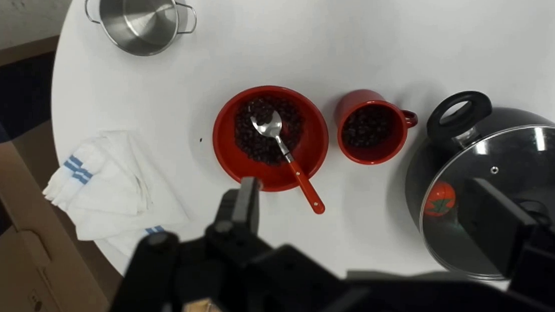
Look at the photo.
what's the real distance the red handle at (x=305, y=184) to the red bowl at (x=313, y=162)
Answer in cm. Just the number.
3.6

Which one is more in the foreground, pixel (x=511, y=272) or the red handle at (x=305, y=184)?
pixel (x=511, y=272)

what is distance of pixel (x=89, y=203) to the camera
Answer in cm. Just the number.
60.8

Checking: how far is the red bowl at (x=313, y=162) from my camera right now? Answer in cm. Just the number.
53.5

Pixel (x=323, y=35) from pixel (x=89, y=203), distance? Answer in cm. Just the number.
45.4

